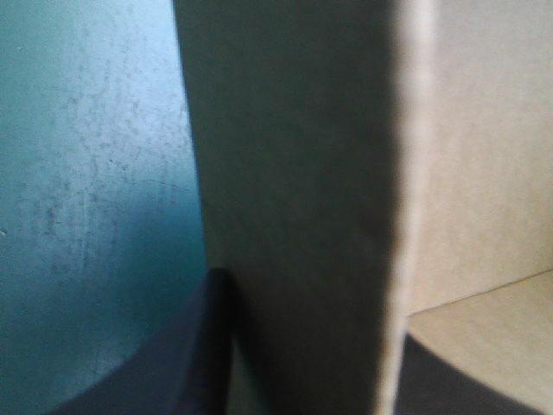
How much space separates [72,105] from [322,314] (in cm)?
27.0

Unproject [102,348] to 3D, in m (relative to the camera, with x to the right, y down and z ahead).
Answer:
(-0.107, 0.102, 0.271)

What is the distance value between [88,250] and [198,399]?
23.2 cm

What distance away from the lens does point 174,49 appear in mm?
323

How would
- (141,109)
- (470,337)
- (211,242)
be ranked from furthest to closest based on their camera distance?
(141,109) → (470,337) → (211,242)

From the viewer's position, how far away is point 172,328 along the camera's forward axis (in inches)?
3.34

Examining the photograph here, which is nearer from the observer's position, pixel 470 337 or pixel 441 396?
pixel 441 396

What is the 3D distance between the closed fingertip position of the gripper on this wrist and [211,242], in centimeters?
2.5

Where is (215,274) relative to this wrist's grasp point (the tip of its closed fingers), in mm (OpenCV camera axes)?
(-16, -9, -10)

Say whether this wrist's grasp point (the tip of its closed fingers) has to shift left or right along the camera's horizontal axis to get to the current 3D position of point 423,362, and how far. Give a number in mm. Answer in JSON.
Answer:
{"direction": "right", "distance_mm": 23}

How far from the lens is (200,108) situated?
0.104 m

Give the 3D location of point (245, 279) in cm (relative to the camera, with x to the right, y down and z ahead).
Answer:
(-0.6, 2.2, 10.1)

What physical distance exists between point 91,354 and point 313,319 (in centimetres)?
24.3

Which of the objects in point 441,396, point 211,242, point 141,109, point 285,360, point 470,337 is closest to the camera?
point 441,396

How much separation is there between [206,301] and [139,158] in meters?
0.223

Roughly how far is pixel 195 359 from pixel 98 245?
0.227 meters

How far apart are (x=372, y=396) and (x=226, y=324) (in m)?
0.046

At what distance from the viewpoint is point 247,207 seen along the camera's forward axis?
0.294ft

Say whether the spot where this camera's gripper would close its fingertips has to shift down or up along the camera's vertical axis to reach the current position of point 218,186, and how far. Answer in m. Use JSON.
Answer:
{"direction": "up", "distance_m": 0.032}

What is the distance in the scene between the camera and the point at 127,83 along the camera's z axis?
0.304 meters

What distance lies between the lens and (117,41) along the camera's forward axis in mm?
306

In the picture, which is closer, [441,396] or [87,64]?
[441,396]

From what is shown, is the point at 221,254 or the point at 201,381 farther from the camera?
the point at 221,254

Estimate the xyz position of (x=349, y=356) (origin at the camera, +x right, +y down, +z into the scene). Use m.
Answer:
(0.012, 0.026, 0.065)

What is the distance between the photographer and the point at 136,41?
31.1 centimetres

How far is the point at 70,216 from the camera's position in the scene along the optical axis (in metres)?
0.276

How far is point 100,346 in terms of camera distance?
10.68 inches
